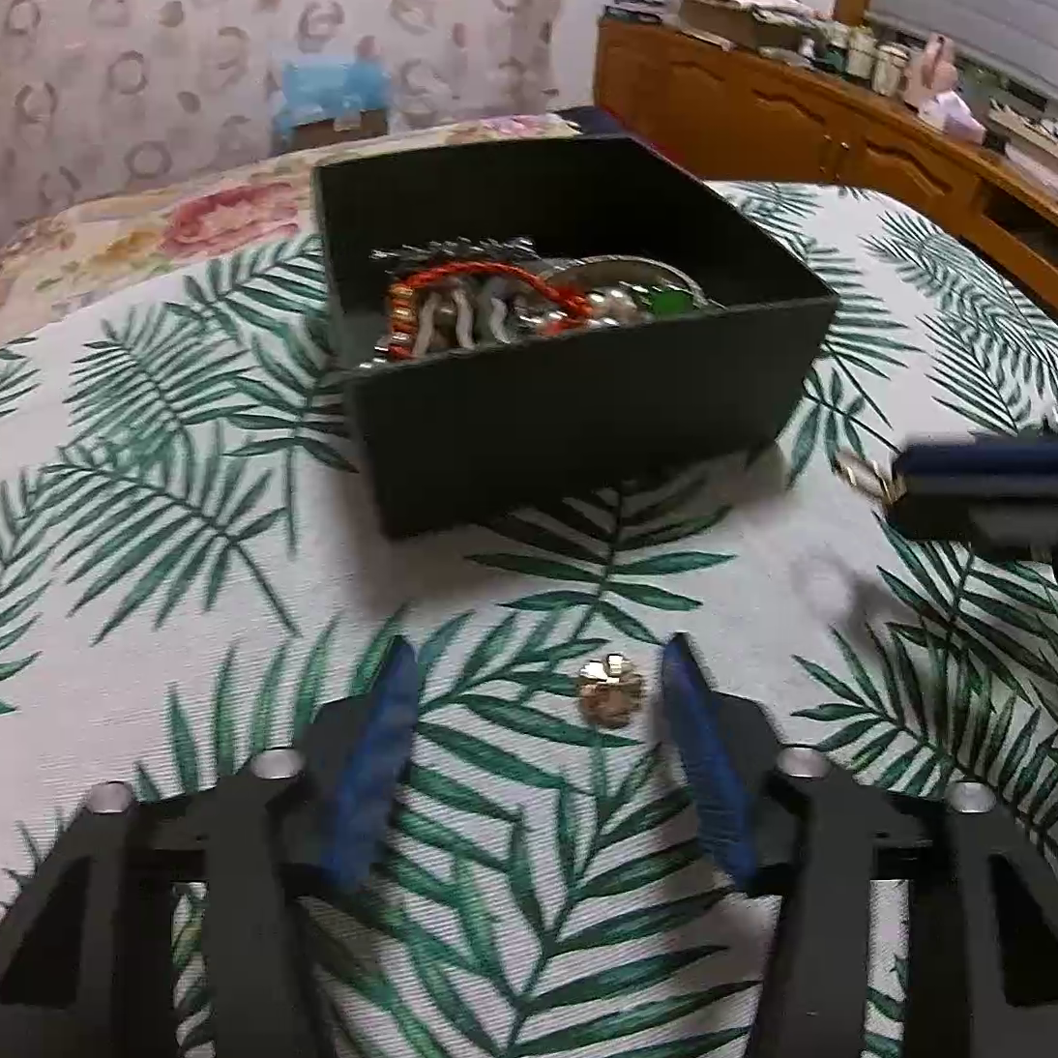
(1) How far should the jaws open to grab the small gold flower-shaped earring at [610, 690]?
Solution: Something like 15 millimeters.
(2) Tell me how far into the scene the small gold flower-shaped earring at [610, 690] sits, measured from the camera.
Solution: 127 millimeters.
